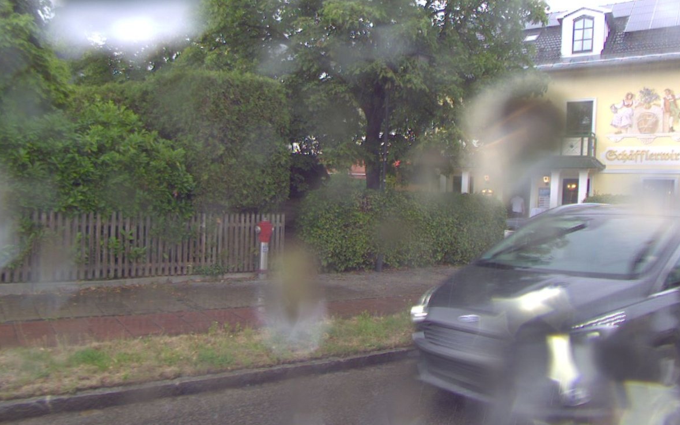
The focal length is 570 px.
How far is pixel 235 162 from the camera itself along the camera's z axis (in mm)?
9330

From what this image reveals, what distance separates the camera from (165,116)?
370 inches

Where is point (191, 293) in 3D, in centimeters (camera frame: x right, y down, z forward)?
(-242, 126, 909)

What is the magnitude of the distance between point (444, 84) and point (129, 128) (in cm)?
561

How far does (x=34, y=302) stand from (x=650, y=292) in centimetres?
730

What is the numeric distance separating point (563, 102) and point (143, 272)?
19.6 metres

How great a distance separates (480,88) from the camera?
11.3m

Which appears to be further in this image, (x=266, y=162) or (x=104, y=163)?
(x=266, y=162)

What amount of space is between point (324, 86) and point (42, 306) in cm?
586

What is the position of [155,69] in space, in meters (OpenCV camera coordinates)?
(-3.09, -2.29, 9.30)

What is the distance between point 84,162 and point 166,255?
2020 millimetres

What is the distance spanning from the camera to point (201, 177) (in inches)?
355

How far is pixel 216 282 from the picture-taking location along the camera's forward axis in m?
9.16

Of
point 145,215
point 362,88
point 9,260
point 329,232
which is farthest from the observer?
point 362,88

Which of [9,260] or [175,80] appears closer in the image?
[9,260]

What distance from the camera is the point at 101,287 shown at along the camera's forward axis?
8.06 metres

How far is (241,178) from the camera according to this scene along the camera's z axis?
9449 millimetres

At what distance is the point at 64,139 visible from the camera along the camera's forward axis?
25.4 feet

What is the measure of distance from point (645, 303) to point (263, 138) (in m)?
6.76

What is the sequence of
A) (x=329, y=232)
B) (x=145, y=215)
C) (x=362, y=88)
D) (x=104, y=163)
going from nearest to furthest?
1. (x=104, y=163)
2. (x=145, y=215)
3. (x=329, y=232)
4. (x=362, y=88)

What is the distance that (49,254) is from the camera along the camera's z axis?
25.5 feet

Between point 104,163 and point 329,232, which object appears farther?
point 329,232

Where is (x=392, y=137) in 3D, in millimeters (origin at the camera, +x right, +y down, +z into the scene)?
(1187, -1658, 13140)
